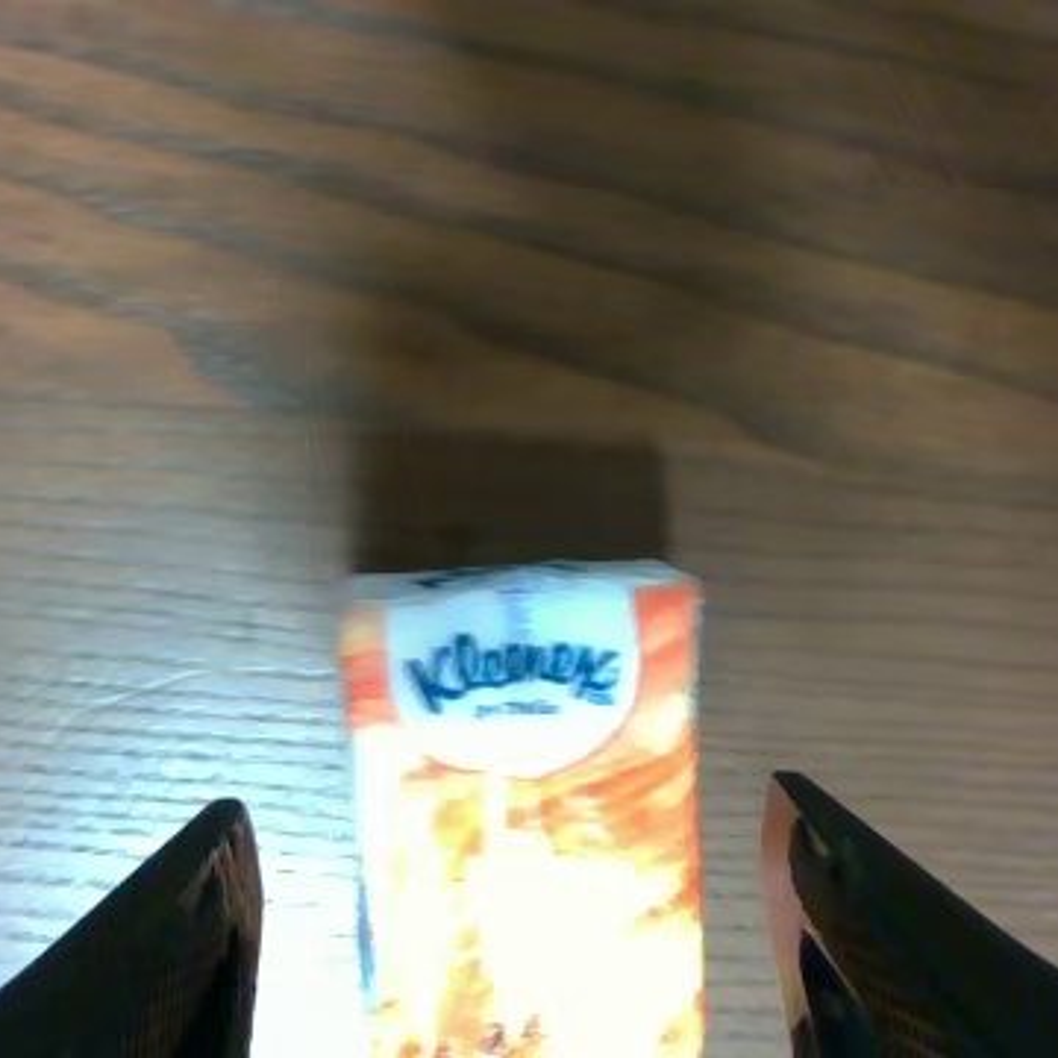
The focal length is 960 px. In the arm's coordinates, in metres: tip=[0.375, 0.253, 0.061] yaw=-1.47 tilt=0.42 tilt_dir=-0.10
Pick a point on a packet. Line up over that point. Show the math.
Packet: pixel (515, 662)
Going straight down, the gripper lands at: (465, 790)
Offset right in the image ≈ 0.006 m
Offset up in the image ≈ 0.017 m
Image right, in the arm's axes = (cos(yaw), sin(yaw)) = (cos(-1.47), sin(-1.47)) = (0.101, -0.995)
Image up, in the arm's axes = (-sin(yaw), cos(yaw)) = (0.995, 0.101)
Move = offset right × image right + offset up × image up = 0.006 × (0.101, -0.995) + 0.017 × (0.995, 0.101) = (0.018, -0.004) m
Goal = tip + move = (0.375, 0.253) + (0.018, -0.004) = (0.393, 0.249) m
Length of the move = √(0.018² + (-0.004)²) = 0.018 m
Lined up before the move (within 0.02 m)? 0.018 < 0.02, so yes
